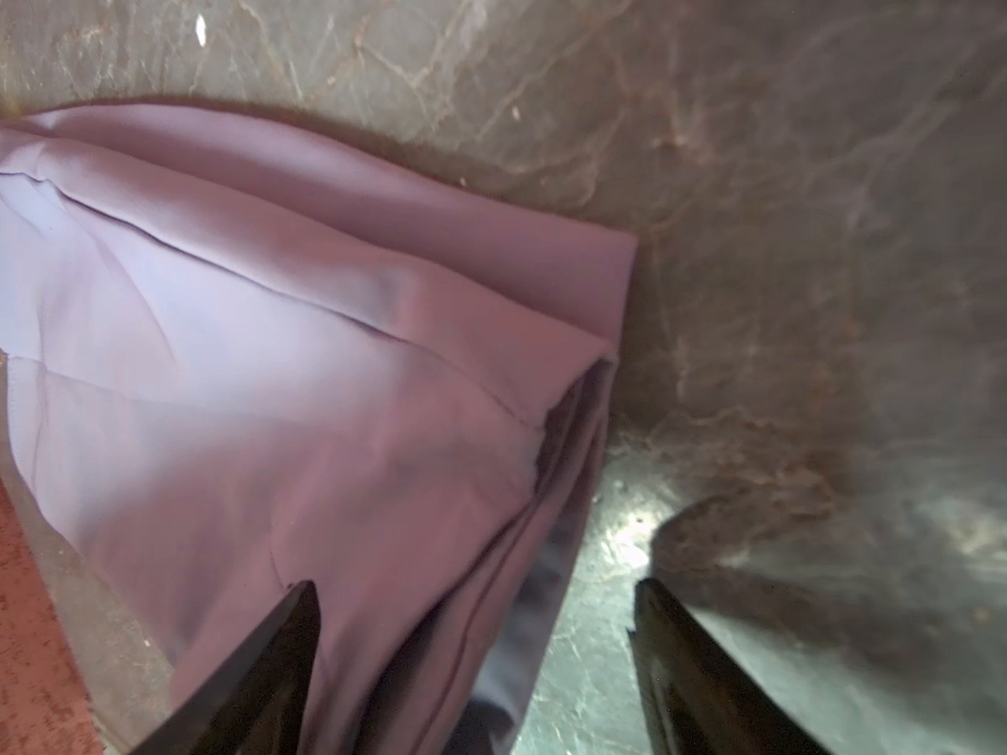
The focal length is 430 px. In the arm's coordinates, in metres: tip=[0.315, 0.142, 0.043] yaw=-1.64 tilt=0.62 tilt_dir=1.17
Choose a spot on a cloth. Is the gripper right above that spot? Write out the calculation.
Cloth: at (308, 344)
Spot straight below the gripper: (481, 590)
Offset right in the picture ≈ -0.063 m
Offset up in the picture ≈ 0.047 m
Picture right, in the arm's axes = (cos(yaw), sin(yaw)) = (cos(-1.64), sin(-1.64)) = (-0.069, -0.998)
Picture up, in the arm's axes = (-sin(yaw), cos(yaw)) = (0.998, -0.069)
Move = offset right × picture right + offset up × picture up = -0.063 × (-0.069, -0.998) + 0.047 × (0.998, -0.069) = (0.051, 0.060) m
Target = tip + move = (0.315, 0.142) + (0.051, 0.060) = (0.366, 0.202) m
Distance to move = √(0.051² + 0.060²) = 0.079 m
Lined up (within 0.02 m)? 0.079 ≥ 0.02, so no
